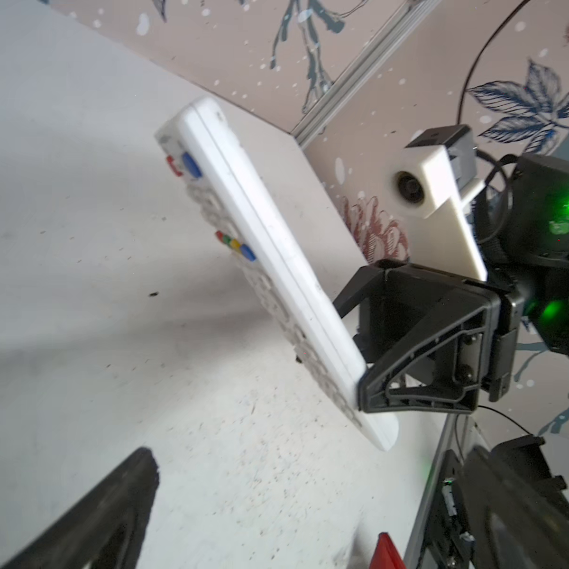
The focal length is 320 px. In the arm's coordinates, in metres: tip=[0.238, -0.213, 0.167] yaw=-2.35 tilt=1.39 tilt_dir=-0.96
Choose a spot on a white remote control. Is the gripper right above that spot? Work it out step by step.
White remote control: pixel (197, 139)
Spot straight below the gripper: (91, 557)
Gap right in the picture ≈ -0.069 m, after correcting for the viewing angle (in raw pixels, the point is right of the landing spot)
Gap up in the picture ≈ 0.054 m
Picture right, in the arm's axes = (cos(yaw), sin(yaw)) = (cos(-2.35), sin(-2.35)) = (-0.703, -0.711)
Picture up, in the arm's axes = (-sin(yaw), cos(yaw)) = (0.711, -0.703)
Move = gap right · picture right + gap up · picture up = -0.069 · (-0.703, -0.711) + 0.054 · (0.711, -0.703) = (0.087, 0.011) m
New position = tip + move = (0.238, -0.213) + (0.087, 0.011) = (0.325, -0.202) m
Length of the move = √(0.087² + 0.011²) = 0.088 m
Lined up (within 0.02 m)? 0.088 ≥ 0.02, so no
